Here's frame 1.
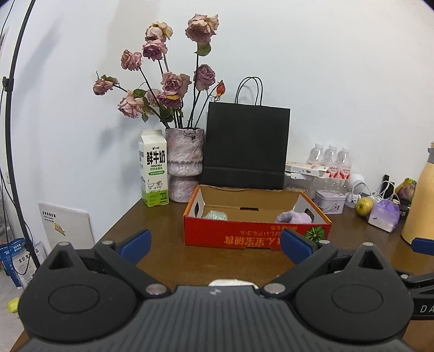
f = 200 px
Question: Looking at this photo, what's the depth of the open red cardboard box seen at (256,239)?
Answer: 40.7 centimetres.

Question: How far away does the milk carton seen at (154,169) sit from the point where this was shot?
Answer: 58.3 centimetres.

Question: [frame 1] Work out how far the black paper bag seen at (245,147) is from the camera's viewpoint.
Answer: 60.1 centimetres.

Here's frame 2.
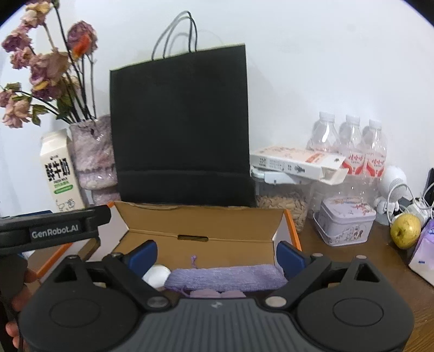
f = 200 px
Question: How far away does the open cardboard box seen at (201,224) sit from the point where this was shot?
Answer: 35.0 centimetres.

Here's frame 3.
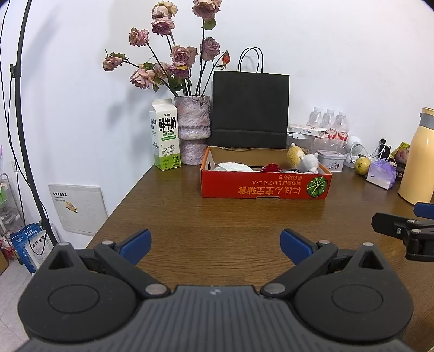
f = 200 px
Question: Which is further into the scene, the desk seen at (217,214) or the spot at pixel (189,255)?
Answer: The desk seen at (217,214).

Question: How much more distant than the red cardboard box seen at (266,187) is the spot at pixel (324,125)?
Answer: 24.3 centimetres.

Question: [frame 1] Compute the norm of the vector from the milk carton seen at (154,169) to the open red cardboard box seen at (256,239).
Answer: 35.9 centimetres.

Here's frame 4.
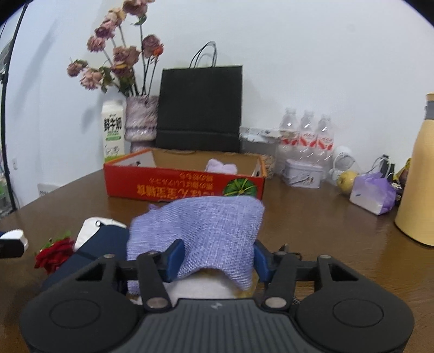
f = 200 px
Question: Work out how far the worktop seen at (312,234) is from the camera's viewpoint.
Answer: 30.0 centimetres.

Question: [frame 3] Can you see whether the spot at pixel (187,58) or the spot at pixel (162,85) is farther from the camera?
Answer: The spot at pixel (162,85).

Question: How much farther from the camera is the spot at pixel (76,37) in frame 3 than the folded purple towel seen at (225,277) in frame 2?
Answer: 37.5 centimetres.

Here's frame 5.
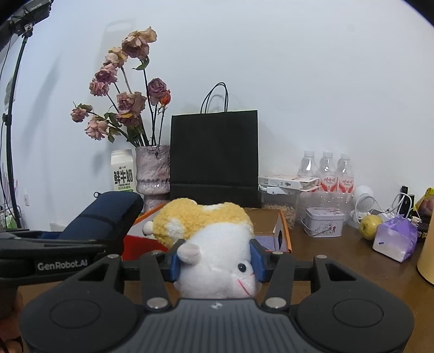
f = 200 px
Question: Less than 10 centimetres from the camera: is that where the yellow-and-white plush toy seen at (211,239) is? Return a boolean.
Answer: False

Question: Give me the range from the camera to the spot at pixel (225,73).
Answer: 57.2 centimetres.

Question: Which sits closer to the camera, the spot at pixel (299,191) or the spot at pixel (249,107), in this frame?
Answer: The spot at pixel (299,191).

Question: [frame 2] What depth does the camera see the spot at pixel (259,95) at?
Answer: 35.8 centimetres.

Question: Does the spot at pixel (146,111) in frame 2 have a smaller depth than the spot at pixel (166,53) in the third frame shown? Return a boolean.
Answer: True

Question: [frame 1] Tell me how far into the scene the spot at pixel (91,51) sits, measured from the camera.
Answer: 62.1 centimetres.

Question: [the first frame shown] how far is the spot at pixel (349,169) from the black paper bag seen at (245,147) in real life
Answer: 43.2 centimetres.

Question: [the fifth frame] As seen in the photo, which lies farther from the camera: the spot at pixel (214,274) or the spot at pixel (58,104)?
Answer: The spot at pixel (58,104).

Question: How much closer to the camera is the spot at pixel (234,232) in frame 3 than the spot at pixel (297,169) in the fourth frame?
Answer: 15.1 centimetres.

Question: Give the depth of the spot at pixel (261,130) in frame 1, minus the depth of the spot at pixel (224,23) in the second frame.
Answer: 28.7 centimetres.

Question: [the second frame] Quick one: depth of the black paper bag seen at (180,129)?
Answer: 30.4 centimetres.

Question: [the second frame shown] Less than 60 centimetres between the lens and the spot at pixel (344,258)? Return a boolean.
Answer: True

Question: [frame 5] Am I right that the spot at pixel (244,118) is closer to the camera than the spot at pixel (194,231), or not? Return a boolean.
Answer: False

